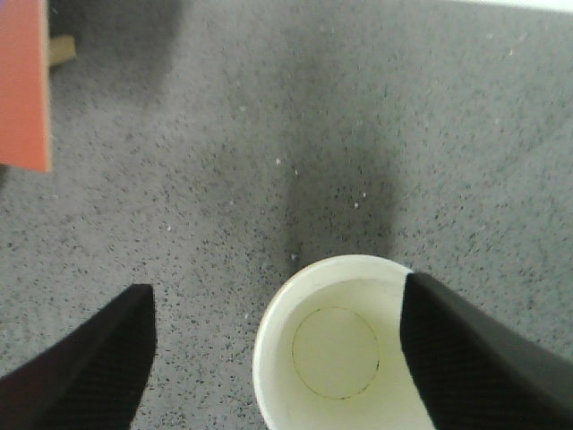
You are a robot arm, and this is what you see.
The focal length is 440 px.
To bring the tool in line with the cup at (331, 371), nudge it right.
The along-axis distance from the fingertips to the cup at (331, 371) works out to 13 cm.
